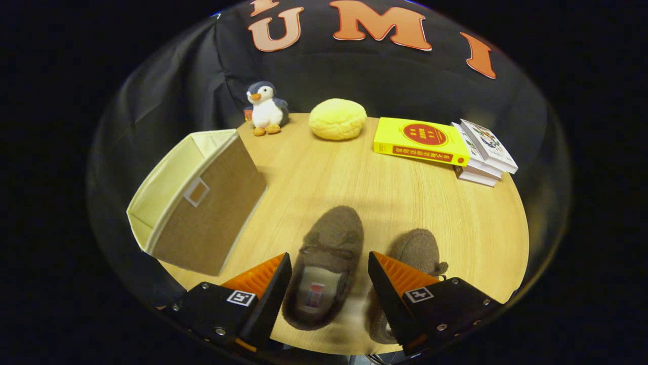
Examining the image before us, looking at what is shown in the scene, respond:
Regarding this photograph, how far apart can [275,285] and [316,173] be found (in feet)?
1.06

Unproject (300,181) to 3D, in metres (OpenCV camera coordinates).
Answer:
(-0.066, -0.020, 0.382)

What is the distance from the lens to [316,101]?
0.67 metres

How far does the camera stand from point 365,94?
551 millimetres

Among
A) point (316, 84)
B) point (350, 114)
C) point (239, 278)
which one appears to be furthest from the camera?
point (316, 84)

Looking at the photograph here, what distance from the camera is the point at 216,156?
8.16 inches

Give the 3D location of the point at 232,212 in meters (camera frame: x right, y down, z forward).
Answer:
(-0.180, 0.050, 0.270)

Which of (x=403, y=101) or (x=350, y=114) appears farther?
(x=403, y=101)

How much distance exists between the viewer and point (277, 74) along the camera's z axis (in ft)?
1.98

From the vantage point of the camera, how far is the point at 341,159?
40.9cm

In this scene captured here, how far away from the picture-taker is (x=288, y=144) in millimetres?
482

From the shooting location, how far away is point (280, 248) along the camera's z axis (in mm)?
284

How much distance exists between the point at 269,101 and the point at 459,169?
0.63 meters

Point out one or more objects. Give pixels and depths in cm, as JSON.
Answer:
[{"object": "table", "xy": [324, 177], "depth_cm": 38.0}]

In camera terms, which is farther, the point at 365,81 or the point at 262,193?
the point at 365,81

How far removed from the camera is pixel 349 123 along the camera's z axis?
0.41 meters

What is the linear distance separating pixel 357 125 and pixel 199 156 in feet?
1.42

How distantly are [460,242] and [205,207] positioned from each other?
45.6cm
